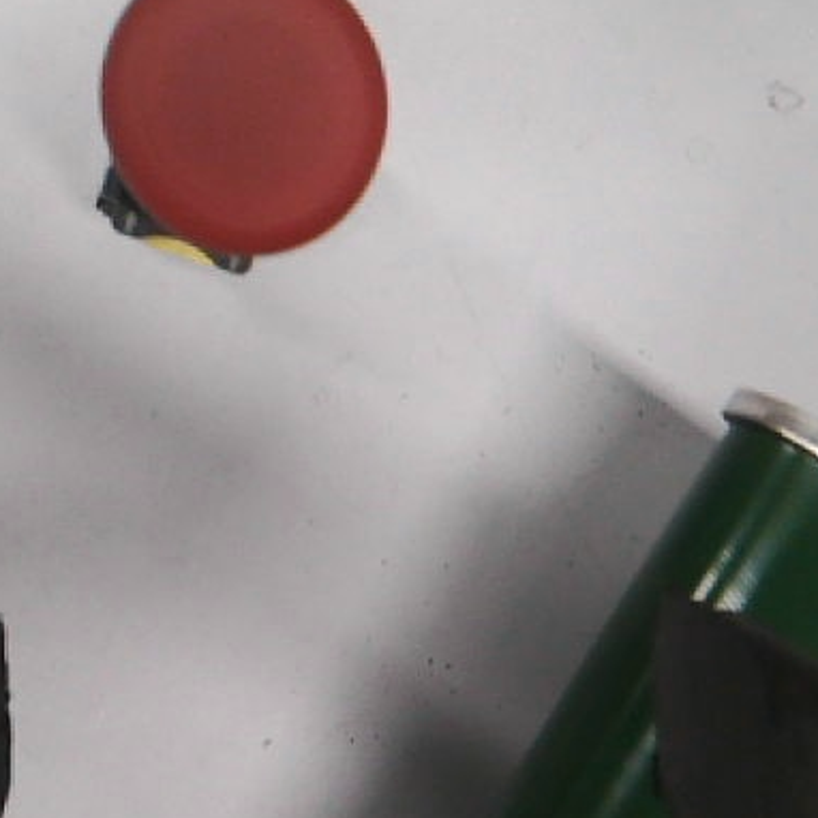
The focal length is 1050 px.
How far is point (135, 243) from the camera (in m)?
0.212
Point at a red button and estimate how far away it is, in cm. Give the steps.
Location: (240, 80)
Opposite edges: (103, 114), (386, 114)
Size in the image = 386 - 103 = 283 px
Physical size ≈ 3.8 cm
Depth = focal length * physical size / size in the image = 1050 * 3.8 / 283 = 14.1 cm
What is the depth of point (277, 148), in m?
0.141
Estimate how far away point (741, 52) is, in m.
0.235
